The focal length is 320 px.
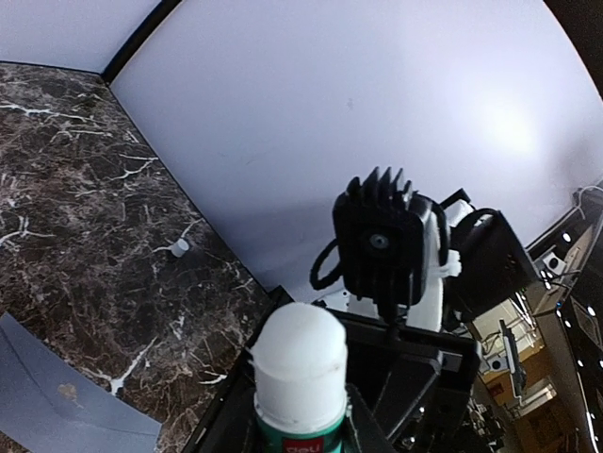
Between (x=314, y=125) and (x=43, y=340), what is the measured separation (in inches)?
24.01

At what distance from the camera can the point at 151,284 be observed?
1.475 ft

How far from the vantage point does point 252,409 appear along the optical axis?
7.6 centimetres

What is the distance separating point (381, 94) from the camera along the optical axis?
0.616 m

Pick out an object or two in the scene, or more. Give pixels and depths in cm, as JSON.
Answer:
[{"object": "glue stick", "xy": [301, 369], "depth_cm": 6.0}]

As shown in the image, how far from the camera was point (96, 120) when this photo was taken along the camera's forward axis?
1.825 ft

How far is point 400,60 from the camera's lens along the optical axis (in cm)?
58.7

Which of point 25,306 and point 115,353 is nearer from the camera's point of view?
point 25,306

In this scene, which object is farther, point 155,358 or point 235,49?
point 235,49

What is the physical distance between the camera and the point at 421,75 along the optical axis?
0.585 m

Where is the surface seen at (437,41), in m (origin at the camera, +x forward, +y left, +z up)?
(0.556, -0.303, 0.392)

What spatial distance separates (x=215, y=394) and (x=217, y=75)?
64.8 centimetres

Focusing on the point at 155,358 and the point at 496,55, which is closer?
the point at 155,358

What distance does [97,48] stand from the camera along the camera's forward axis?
1.995 ft

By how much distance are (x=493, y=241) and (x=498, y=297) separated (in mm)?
37

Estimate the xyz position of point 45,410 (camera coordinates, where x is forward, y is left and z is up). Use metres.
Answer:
(0.214, 0.240, -0.176)

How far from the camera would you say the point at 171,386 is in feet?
1.197

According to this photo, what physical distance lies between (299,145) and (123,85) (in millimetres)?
518
